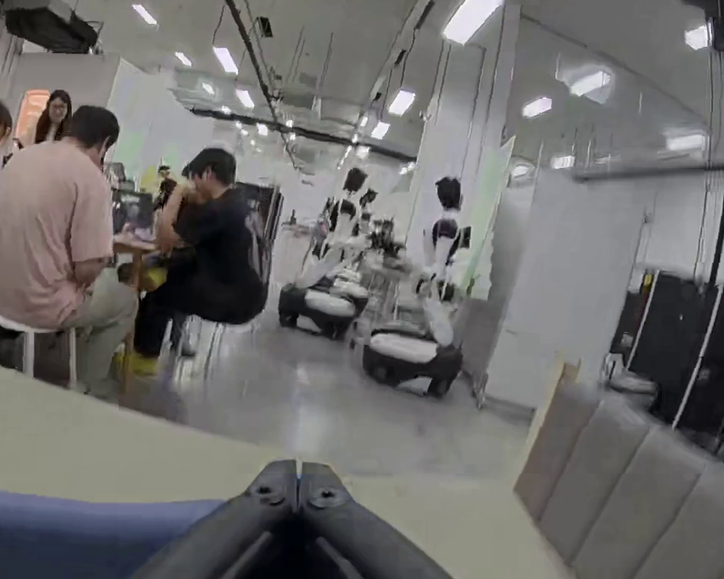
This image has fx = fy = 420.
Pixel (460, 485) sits 94.2 centimeters from the camera.
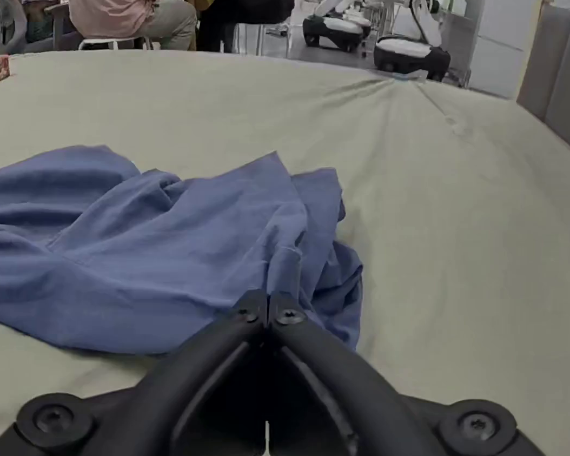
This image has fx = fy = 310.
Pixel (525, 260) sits 25.9 centimeters from the camera.
